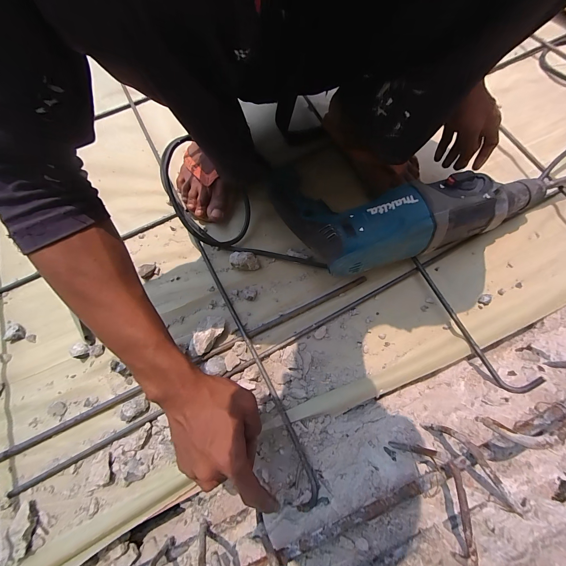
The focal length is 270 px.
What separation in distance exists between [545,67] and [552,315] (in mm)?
486

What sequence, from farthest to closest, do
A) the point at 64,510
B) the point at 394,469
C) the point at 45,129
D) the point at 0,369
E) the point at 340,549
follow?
the point at 0,369 → the point at 64,510 → the point at 394,469 → the point at 340,549 → the point at 45,129

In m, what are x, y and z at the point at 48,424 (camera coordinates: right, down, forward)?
(-0.295, 0.178, 0.339)

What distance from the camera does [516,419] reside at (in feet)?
0.956

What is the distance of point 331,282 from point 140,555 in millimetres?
416

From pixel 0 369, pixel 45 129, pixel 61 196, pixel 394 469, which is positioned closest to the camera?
pixel 45 129

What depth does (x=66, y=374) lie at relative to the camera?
36.1cm

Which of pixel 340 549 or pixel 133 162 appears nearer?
pixel 340 549

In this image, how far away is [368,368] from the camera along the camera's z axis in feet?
1.194

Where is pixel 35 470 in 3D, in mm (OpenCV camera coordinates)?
(-295, 223, 321)

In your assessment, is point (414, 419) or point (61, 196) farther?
point (414, 419)

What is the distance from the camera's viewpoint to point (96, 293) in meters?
0.229

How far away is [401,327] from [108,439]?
409 millimetres

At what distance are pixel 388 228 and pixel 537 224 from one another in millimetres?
286

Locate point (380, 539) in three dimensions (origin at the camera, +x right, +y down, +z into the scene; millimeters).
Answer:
(90, 238, 251)

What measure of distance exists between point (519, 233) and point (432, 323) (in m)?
0.209

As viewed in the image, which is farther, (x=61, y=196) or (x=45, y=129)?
(x=61, y=196)

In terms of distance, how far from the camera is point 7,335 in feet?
1.206

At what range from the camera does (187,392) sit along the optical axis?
248 mm

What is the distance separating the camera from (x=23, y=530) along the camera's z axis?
29.1 cm

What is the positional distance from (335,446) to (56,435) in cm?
34.3

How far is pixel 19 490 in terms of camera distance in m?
0.314

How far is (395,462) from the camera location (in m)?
0.286
